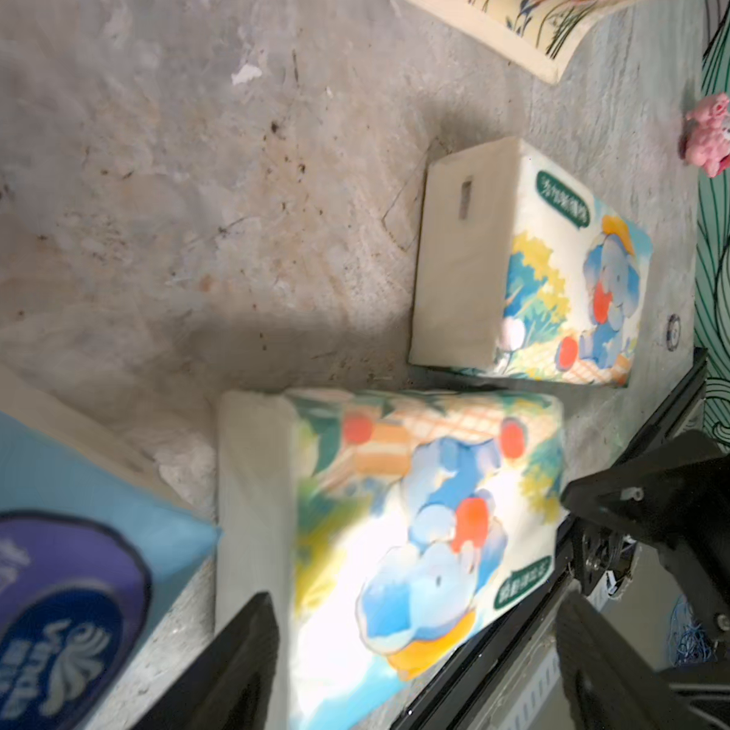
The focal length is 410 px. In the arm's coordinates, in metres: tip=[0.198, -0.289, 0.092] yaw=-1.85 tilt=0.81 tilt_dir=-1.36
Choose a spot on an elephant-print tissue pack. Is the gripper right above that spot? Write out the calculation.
Elephant-print tissue pack: pixel (532, 262)
Where the gripper would land: (345, 551)
Error right in the image: about 0.086 m
Error up in the image: about 0.083 m
Image right, in the arm's axes = (cos(yaw), sin(yaw)) = (cos(-1.85), sin(-1.85)) = (-0.276, -0.961)
Image up, in the arm's axes = (-sin(yaw), cos(yaw)) = (0.961, -0.276)
Move = error right * image right + error up * image up = 0.086 * (-0.276, -0.961) + 0.083 * (0.961, -0.276) = (0.056, -0.106) m
Target = tip + move = (0.198, -0.289) + (0.056, -0.106) = (0.254, -0.395) m
Length of the move = sqrt(0.056^2 + (-0.106)^2) = 0.120 m
Lined up (within 0.02 m)? 0.120 >= 0.02, so no
